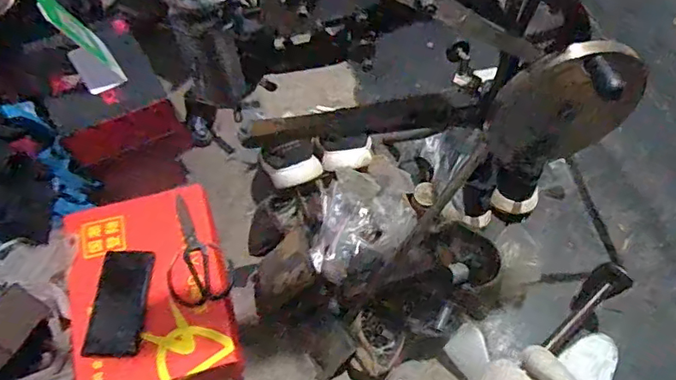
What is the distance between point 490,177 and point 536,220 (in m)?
0.144

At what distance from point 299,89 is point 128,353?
60.1 cm

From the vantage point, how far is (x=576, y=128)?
3.115 ft

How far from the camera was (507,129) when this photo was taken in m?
0.909

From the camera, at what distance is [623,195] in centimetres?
102.5

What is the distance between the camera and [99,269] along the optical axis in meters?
0.772

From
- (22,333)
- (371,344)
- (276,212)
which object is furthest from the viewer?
(276,212)

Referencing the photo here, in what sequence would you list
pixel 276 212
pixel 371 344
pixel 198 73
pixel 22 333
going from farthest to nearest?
1. pixel 276 212
2. pixel 371 344
3. pixel 22 333
4. pixel 198 73

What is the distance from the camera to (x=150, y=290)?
0.751 m

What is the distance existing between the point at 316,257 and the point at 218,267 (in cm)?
14.2

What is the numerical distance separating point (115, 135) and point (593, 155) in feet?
2.757

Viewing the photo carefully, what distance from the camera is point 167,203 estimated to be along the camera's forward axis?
0.812 metres

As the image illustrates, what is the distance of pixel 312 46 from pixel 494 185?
536 millimetres

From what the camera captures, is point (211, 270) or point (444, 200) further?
point (444, 200)

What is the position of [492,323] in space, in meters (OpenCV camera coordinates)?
(0.259, 0.225, 0.860)

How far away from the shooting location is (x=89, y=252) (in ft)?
2.537

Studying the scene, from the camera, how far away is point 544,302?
912mm

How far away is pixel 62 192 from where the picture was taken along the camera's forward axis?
2.661 ft

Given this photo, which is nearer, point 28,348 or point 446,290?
point 28,348

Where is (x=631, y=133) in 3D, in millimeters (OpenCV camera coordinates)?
(658, -124, 1170)

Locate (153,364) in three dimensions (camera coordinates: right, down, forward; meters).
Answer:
(-0.240, 0.230, 0.702)

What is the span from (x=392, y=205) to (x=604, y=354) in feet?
1.384

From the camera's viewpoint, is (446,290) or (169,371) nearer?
(169,371)
